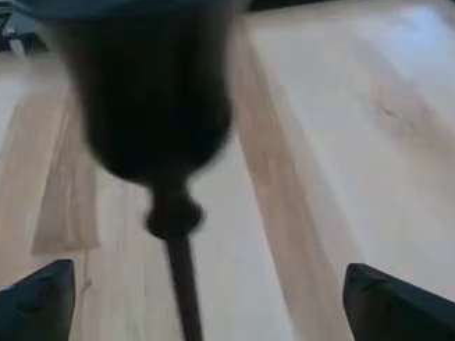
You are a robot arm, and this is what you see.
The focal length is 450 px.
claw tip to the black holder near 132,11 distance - 7.0 centimeters
